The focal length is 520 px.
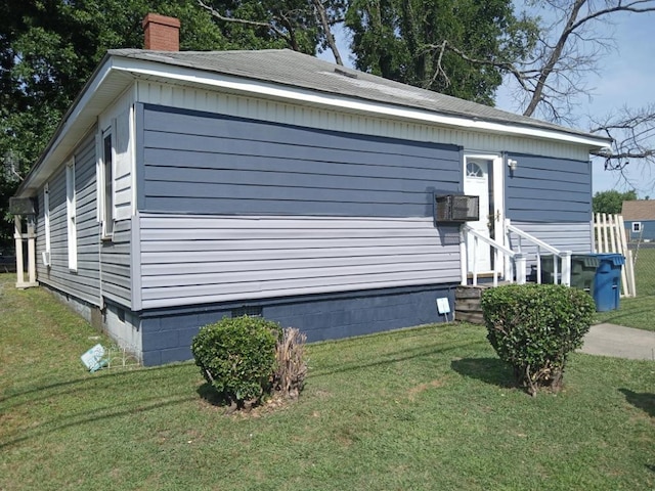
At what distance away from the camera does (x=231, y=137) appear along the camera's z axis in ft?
20.2

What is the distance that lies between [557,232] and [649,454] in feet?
23.0

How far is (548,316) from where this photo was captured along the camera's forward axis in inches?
163

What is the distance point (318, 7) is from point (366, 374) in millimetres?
24048

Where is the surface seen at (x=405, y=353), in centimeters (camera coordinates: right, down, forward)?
(90, 124, 603)

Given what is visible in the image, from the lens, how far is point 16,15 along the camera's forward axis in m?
18.6

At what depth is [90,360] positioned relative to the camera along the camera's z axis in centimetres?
548

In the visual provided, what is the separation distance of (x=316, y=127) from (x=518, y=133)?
12.7 ft

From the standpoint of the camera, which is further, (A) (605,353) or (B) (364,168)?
(B) (364,168)

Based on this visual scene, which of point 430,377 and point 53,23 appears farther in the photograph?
point 53,23

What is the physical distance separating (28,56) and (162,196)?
52.0 ft

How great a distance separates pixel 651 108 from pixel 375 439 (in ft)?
67.0

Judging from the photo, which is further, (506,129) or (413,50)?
(413,50)

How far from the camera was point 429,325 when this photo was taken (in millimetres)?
7781

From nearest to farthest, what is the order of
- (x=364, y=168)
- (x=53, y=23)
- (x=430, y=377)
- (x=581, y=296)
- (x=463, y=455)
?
(x=463, y=455)
(x=581, y=296)
(x=430, y=377)
(x=364, y=168)
(x=53, y=23)

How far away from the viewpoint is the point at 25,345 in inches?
273

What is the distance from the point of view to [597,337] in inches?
264

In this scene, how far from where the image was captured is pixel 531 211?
30.8ft

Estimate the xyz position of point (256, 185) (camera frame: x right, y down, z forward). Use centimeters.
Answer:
(-86, -72, 634)

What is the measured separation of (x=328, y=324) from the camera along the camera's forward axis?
22.9 ft

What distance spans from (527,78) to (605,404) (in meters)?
22.6

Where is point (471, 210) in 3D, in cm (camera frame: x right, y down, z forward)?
(222, -54, 809)

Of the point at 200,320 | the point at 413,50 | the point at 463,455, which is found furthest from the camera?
the point at 413,50
